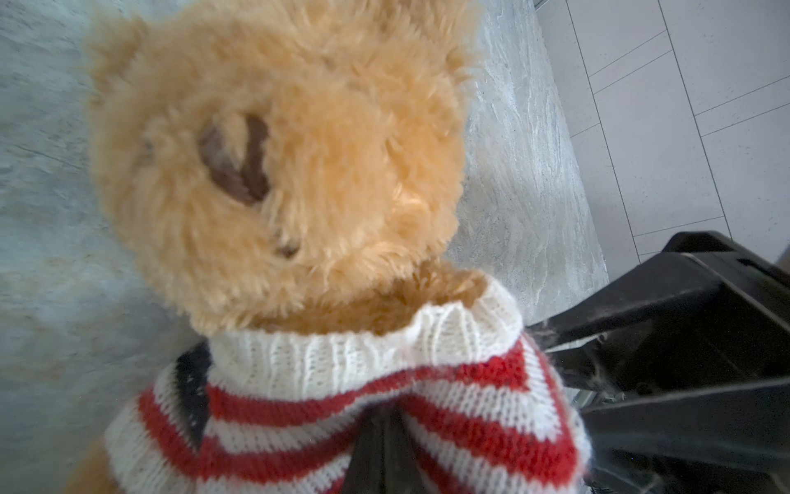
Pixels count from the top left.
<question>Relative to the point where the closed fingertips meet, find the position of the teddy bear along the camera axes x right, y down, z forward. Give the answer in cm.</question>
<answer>(-2.1, -8.0, -3.5)</answer>
